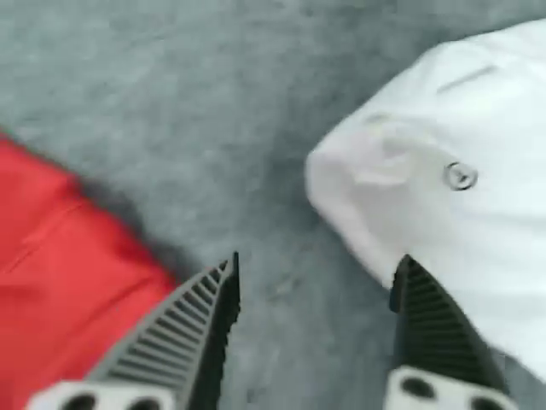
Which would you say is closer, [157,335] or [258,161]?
[157,335]

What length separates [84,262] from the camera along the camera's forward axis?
17.0 cm

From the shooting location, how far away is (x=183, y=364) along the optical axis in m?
0.08

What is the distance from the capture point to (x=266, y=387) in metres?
0.19

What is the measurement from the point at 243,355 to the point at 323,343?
4.0 cm

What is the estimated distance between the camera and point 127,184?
0.19 meters

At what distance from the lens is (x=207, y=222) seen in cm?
18.7

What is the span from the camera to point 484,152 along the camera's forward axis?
170 millimetres

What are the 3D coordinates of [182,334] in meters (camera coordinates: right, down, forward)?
(-0.019, 0.031, 0.091)

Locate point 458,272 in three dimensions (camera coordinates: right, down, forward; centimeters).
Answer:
(8.7, 3.2, 17.6)

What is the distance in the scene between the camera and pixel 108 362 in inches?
3.25

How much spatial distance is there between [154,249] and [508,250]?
0.16 m

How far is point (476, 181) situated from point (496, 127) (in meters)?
0.02

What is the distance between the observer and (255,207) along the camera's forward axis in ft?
0.61

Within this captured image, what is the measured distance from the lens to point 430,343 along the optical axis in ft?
0.29

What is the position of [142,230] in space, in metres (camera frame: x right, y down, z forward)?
(-0.059, 0.014, 0.188)

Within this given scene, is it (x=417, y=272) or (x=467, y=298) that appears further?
(x=467, y=298)

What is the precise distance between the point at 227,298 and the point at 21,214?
117 millimetres

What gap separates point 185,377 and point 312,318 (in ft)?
0.39

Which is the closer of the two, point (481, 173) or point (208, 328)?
point (208, 328)

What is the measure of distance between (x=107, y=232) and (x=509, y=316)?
0.18 m
